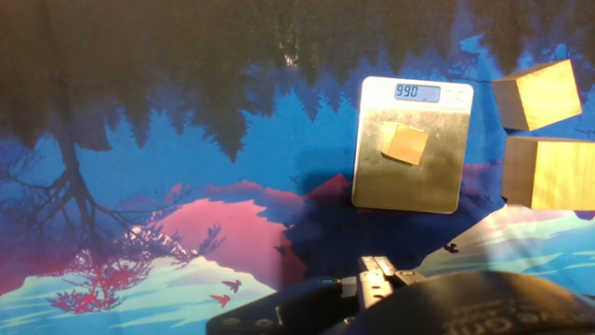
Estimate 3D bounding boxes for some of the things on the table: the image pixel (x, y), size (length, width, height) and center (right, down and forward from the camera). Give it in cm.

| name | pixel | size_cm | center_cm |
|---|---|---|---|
| digital kitchen scale | [412, 138] | [12.7, 10.5, 4.7] | [11.1, -1.8, 39.4] |

